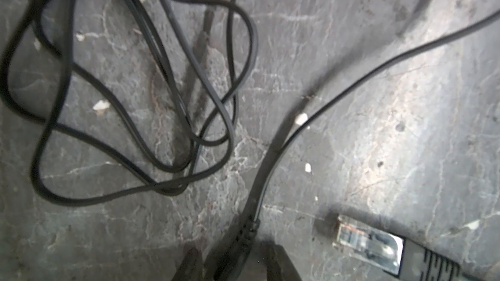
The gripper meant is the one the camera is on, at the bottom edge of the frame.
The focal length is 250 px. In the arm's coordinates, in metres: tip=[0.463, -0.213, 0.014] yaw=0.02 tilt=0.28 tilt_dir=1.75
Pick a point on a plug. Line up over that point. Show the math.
Plug: at (231, 262)
Where the gripper would land: (232, 264)
Error right in the picture ~ 0.000 m
Error up in the picture ~ 0.001 m
Picture right, in the arm's axes = (cos(yaw), sin(yaw)) = (cos(0.02), sin(0.02)) = (1.000, 0.020)
Picture up, in the arm's axes = (-sin(yaw), cos(yaw)) = (-0.020, 1.000)
Move = error right * picture right + error up * picture up = 0.000 * (1.000, 0.020) + 0.001 * (-0.020, 1.000) = (0.000, 0.001) m
New position = tip + move = (0.463, -0.213) + (0.000, 0.001) = (0.463, -0.212) m
Distance to move = sqrt(0.000**2 + 0.001**2) = 0.001 m
Lined up before moving (within 0.02 m)? 0.001 < 0.02, so yes
